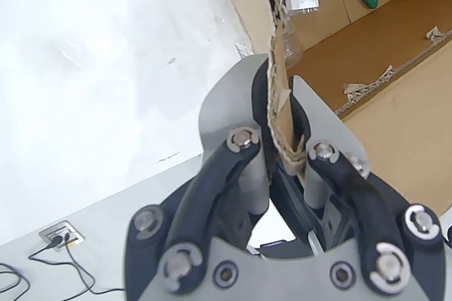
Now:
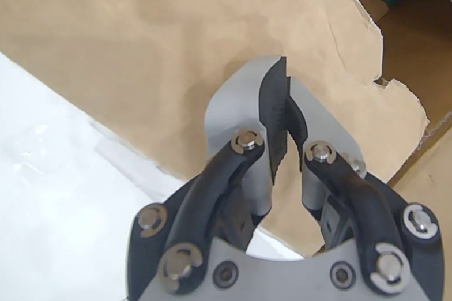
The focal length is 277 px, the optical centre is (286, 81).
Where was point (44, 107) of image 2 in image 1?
[98, 12]
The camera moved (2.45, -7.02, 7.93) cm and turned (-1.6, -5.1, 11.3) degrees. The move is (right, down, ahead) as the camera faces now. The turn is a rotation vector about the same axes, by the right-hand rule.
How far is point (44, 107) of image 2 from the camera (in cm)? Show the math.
Same point in image 1: (98, 12)
Lens distortion: too large to triangulate
Estimated depth ~ 24.2 cm
